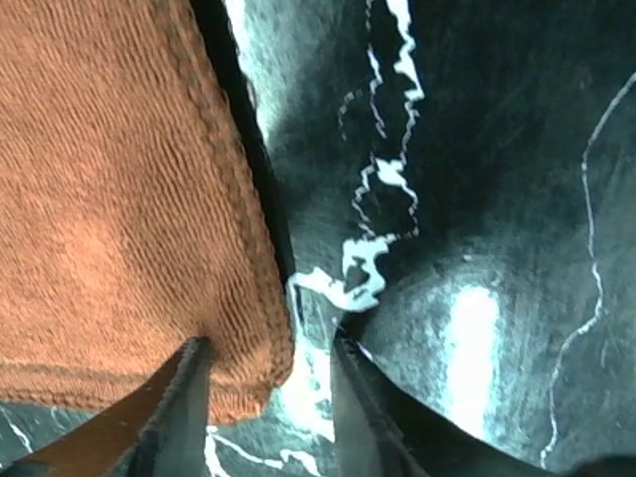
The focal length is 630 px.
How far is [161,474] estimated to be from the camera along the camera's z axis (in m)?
0.08

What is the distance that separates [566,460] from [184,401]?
0.10 m

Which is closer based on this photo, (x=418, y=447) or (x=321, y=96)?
(x=418, y=447)

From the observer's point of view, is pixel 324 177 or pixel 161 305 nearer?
pixel 324 177

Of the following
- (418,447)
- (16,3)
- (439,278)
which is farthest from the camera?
(439,278)

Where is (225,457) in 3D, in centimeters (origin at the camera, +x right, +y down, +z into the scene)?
(-2.9, 6.9, 19.3)

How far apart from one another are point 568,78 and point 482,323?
0.181 ft

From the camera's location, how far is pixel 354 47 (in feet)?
0.34

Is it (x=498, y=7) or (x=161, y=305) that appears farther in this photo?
(x=161, y=305)

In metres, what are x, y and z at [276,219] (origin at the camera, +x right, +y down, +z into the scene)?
(-0.009, -0.004, 0.130)

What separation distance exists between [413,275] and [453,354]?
0.081 feet

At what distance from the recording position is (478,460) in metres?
0.08

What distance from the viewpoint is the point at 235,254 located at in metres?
0.13

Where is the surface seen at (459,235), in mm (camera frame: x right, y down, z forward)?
(27, 0, 123)

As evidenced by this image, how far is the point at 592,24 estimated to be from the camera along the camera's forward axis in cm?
9.6

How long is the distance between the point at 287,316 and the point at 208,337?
0.77 inches

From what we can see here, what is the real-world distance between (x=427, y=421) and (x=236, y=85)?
6.6cm

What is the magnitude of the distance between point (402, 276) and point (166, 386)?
5.4 centimetres

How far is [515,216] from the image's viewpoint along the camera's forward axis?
0.12 m

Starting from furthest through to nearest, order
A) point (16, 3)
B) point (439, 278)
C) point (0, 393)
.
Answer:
point (0, 393) > point (439, 278) > point (16, 3)

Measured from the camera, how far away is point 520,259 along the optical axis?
0.406 feet

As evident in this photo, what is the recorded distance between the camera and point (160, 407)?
0.10 metres

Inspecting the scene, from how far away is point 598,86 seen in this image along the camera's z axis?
101mm
